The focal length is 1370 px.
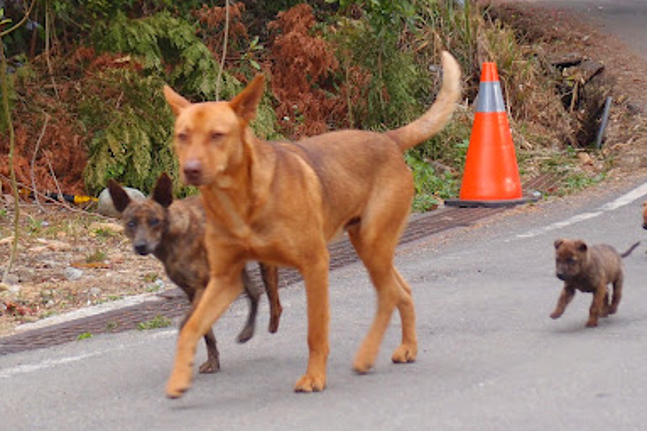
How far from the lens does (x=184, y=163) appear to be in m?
5.84

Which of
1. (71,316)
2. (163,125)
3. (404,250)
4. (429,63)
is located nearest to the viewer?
(71,316)

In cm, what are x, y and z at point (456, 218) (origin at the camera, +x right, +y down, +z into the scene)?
(118, 3, 1210)

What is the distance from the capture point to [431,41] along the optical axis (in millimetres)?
16933

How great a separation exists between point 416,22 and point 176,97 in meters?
11.1

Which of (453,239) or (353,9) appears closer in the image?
(453,239)

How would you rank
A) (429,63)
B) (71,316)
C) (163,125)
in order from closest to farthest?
(71,316) → (163,125) → (429,63)

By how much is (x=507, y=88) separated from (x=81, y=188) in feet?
18.7

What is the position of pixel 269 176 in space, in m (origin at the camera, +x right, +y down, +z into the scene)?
(-0.25, -0.18, 6.20)

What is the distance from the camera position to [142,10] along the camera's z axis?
625 inches

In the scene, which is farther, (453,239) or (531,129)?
(531,129)

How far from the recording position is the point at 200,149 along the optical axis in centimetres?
586

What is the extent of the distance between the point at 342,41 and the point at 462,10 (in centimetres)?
245

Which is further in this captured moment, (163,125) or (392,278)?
(163,125)

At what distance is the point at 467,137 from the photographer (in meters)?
15.4

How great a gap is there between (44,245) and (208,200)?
535cm

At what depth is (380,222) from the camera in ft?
22.8

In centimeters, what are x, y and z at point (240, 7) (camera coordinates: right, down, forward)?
(-94, -236, 1542)

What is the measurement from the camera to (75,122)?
14.0 m

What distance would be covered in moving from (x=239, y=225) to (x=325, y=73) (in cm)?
979

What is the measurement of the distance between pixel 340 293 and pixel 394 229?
221 centimetres

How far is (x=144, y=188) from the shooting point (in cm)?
1343

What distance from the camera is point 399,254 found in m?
10.6
